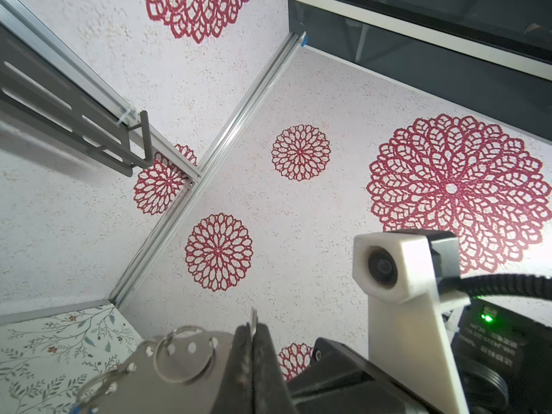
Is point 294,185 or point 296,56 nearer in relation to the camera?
point 294,185

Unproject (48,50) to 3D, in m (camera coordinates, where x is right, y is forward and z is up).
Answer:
(-0.289, 0.262, 0.186)

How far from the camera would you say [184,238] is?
68.4 centimetres

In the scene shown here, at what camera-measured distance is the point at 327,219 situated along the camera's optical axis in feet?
2.125

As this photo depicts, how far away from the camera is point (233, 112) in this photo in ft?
2.347

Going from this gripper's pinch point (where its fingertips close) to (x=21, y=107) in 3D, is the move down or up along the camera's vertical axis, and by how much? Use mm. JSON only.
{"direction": "up", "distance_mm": 148}

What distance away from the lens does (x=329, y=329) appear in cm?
59.2

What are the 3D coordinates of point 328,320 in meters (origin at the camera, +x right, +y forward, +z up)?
(0.125, 0.596, -0.264)

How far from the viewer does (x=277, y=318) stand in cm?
61.0

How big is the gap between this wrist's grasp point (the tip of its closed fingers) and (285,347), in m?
0.574

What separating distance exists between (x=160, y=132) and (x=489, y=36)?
1.884 meters

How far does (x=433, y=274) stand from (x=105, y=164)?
1.315ft

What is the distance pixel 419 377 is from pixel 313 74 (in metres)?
0.778

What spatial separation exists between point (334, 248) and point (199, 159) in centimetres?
45.9

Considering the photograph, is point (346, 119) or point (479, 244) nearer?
point (479, 244)

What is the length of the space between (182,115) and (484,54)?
1.806 meters

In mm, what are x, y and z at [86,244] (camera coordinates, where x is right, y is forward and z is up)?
(-433, 487, -80)

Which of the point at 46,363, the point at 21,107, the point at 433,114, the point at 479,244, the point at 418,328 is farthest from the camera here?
the point at 433,114

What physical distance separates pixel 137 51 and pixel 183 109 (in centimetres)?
15.8

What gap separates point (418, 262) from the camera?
124 millimetres

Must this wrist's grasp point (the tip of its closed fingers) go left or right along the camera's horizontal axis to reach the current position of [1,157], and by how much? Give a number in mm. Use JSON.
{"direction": "left", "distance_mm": 383}

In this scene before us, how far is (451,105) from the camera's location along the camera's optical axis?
666 millimetres

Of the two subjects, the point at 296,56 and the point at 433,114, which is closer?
the point at 433,114

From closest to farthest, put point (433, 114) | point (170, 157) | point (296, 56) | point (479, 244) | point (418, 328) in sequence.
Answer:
point (418, 328)
point (170, 157)
point (479, 244)
point (433, 114)
point (296, 56)

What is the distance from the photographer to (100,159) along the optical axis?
0.314 metres

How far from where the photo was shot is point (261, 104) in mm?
747

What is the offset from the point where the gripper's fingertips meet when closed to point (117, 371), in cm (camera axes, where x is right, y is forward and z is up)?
(-5.9, 0.2, -1.8)
